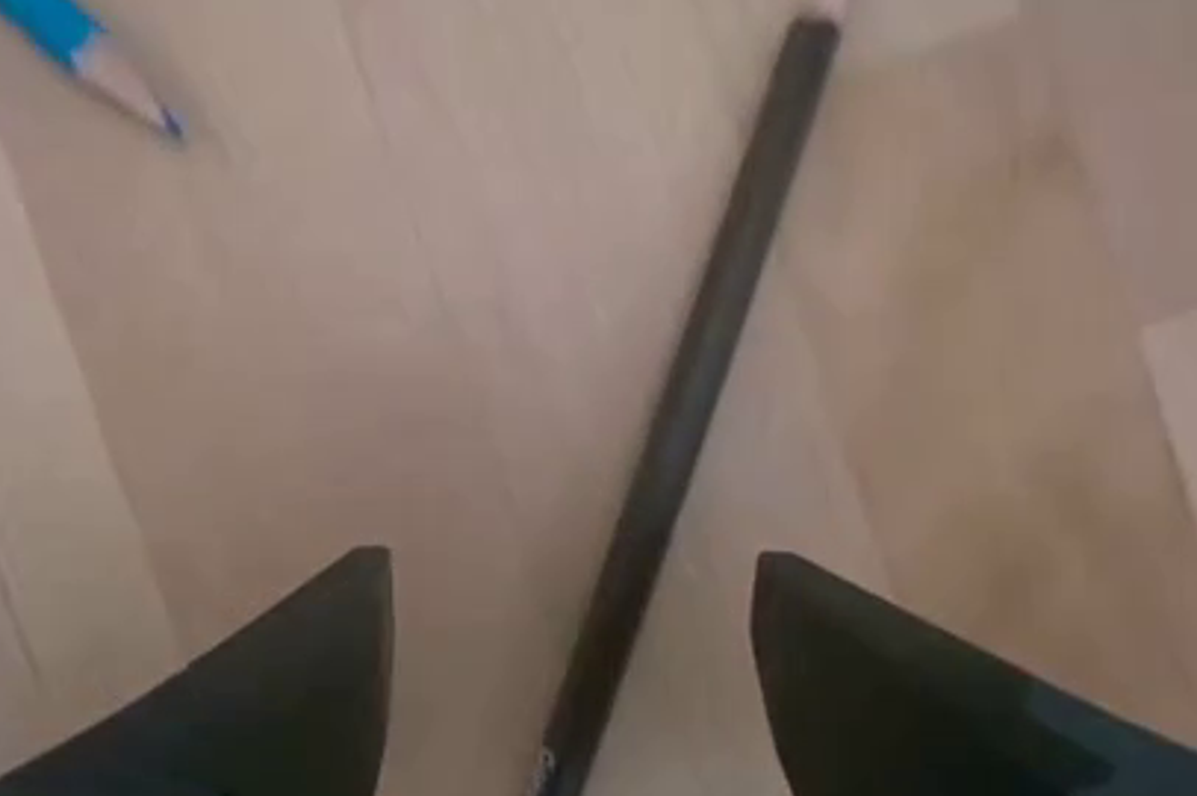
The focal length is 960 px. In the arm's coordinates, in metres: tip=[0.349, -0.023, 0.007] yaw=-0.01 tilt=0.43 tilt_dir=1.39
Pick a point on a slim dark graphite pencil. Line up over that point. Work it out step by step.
Slim dark graphite pencil: at (688, 452)
Spot straight below the gripper: (562, 595)
Gap right in the image: about 0.017 m
Gap up in the image: about 0.020 m
Image right, in the arm's axes = (cos(yaw), sin(yaw)) = (cos(-0.01), sin(-0.01)) = (1.000, -0.010)
Image up, in the arm's axes = (-sin(yaw), cos(yaw)) = (0.010, 1.000)
Move = gap right * image right + gap up * image up = 0.017 * (1.000, -0.010) + 0.020 * (0.010, 1.000) = (0.017, 0.020) m
Target = tip + move = (0.349, -0.023) + (0.017, 0.020) = (0.366, -0.003) m
Length of the move = sqrt(0.017^2 + 0.020^2) = 0.026 m
Lined up before moving (within 0.02 m)? 0.026 >= 0.02, so no
